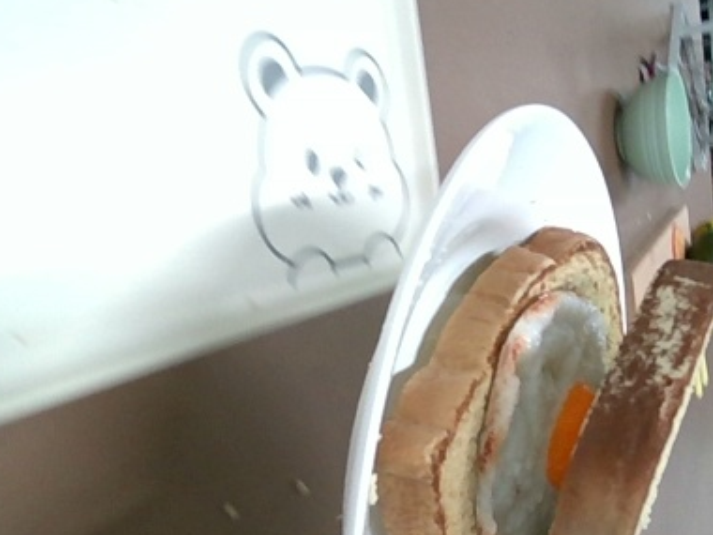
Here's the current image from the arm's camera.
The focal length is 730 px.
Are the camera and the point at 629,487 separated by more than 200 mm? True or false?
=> False.
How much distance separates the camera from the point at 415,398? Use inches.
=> Estimated at 7.1 in.
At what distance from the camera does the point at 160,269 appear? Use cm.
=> It's 24.3 cm away.
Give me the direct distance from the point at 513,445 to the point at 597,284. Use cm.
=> Around 7.5 cm, point to point.
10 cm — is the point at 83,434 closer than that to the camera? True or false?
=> False.
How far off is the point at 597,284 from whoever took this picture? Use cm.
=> About 23.6 cm.
